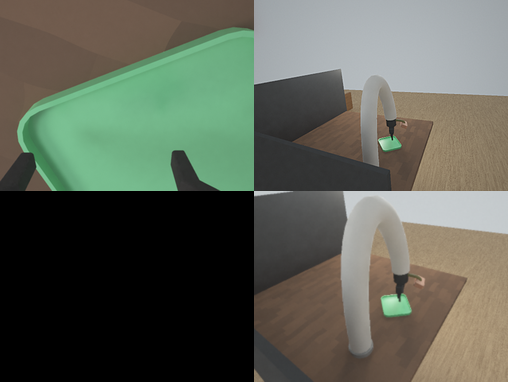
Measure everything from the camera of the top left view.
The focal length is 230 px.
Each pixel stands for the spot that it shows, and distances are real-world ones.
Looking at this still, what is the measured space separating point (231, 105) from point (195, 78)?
28 millimetres

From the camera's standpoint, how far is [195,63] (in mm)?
120

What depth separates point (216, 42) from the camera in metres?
0.11

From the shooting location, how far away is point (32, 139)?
140mm

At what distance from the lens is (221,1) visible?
110 mm

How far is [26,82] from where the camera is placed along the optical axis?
128 millimetres

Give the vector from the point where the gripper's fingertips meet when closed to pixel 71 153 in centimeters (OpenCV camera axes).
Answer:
(-2.4, 0.6, 3.4)

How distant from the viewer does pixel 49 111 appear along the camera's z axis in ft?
0.43

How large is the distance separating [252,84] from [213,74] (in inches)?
0.92

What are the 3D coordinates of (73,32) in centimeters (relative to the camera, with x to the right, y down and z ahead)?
(-2.8, -3.2, 11.7)

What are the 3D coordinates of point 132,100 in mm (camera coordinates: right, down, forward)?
(3, 3, 129)

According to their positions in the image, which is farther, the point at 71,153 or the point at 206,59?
the point at 71,153

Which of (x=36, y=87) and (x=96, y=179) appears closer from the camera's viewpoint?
(x=36, y=87)

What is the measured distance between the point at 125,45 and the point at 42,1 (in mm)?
46

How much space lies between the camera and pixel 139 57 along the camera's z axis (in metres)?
0.12

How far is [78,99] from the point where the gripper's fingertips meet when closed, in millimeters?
38

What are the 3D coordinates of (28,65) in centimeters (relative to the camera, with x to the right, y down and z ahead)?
(-5.4, -1.7, 12.4)

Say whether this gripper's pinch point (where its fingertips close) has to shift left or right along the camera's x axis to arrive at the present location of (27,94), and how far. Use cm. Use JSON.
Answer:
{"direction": "left", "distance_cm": 4.6}

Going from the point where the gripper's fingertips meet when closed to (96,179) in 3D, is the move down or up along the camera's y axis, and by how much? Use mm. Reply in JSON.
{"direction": "down", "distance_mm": 25}

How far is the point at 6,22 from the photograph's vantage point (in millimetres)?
115

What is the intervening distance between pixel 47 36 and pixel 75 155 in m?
0.07

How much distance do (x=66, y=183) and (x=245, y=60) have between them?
0.14 meters

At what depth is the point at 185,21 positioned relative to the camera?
0.375 feet

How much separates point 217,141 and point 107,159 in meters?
0.07
